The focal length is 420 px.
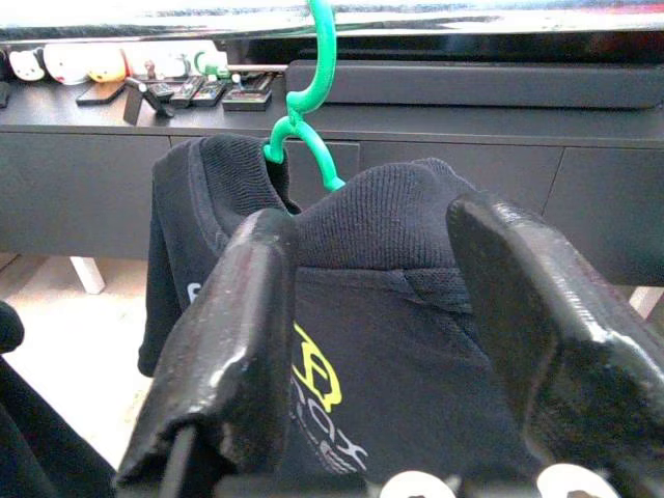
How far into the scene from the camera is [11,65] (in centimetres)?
106.7

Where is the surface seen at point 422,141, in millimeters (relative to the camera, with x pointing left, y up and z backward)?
(-160, 180, -765)

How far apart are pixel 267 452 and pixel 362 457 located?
19.5 cm

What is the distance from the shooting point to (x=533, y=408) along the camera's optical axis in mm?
66

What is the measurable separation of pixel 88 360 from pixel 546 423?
47.54 inches

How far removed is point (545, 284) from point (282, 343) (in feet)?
0.13

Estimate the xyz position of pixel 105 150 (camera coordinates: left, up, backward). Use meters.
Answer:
(0.476, 0.183, -0.856)

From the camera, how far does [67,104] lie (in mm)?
952

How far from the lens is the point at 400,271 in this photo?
0.12 m

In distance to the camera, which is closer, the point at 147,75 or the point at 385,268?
the point at 385,268

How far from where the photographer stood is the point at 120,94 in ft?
3.29

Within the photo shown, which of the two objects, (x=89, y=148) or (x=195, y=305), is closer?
(x=195, y=305)

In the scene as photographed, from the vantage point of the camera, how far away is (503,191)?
2.627ft

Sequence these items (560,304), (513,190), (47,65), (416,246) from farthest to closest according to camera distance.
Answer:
1. (47,65)
2. (513,190)
3. (416,246)
4. (560,304)

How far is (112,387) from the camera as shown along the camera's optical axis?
3.191 ft

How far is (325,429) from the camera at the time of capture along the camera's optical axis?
0.24m

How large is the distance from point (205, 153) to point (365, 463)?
0.19m
